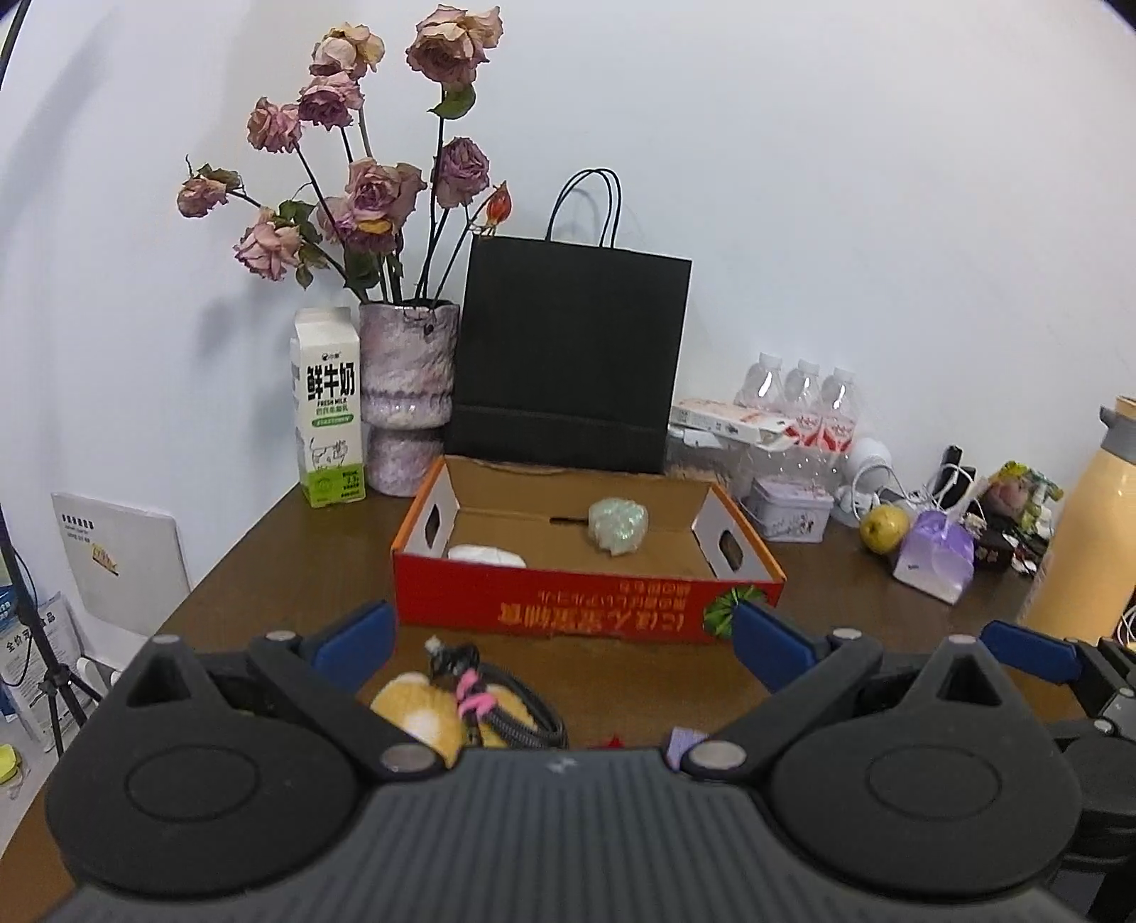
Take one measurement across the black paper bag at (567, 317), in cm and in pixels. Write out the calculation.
Physical size ≈ 24.7 cm
Endpoints: (465, 303), (681, 334)
Apparent size = √((681 - 465)² + (334 - 303)²) = 218 px
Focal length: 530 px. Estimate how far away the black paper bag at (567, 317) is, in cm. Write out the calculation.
Distance from the camera = focal length · physical size / apparent size = 530 · 24.7 / 218 = 60.1 cm
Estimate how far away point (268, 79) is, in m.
0.530
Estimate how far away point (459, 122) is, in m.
0.581
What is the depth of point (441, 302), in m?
0.633
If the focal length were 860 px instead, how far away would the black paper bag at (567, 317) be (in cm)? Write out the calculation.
Distance from the camera = focal length · physical size / apparent size = 860 · 24.7 / 218 = 97.4 cm
